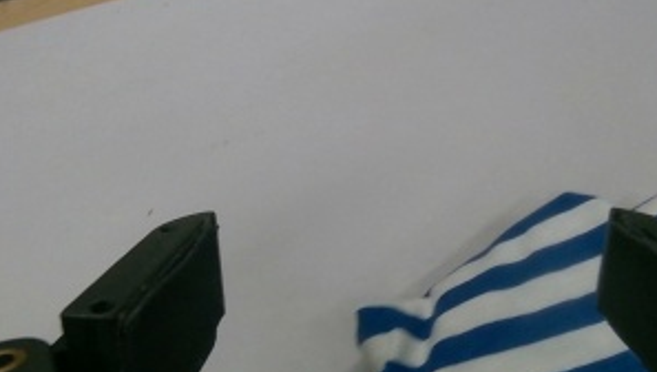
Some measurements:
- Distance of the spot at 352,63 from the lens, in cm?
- About 28.1cm
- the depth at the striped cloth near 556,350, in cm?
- About 15.4cm
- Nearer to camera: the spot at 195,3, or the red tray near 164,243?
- I can't see the red tray here.
